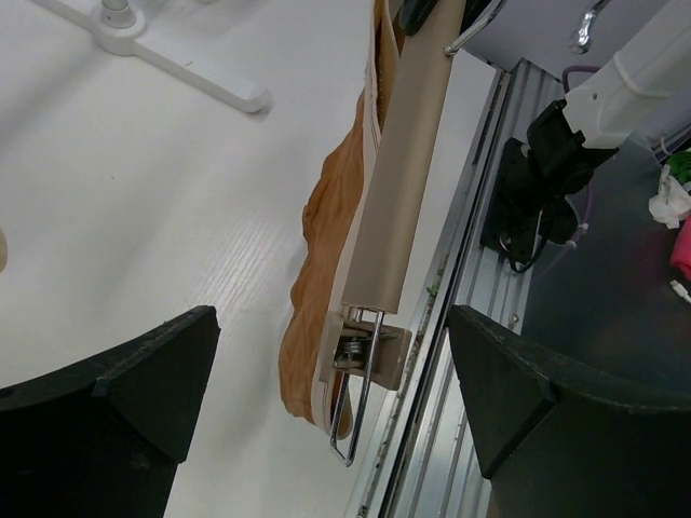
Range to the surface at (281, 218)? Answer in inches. From where the picture was taken, the surface at (281, 218) is about 18.1 inches away.
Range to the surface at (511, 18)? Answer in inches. From where the picture was taken, the surface at (511, 18) is about 26.5 inches away.
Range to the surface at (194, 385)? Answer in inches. From where the picture was taken, the surface at (194, 385) is about 5.0 inches away.
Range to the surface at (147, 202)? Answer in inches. From where the picture was taken, the surface at (147, 202) is about 16.5 inches away.
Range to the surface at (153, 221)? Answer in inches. From where the picture was taken, the surface at (153, 221) is about 16.3 inches away.
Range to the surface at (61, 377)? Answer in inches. From where the picture was taken, the surface at (61, 377) is about 3.3 inches away.
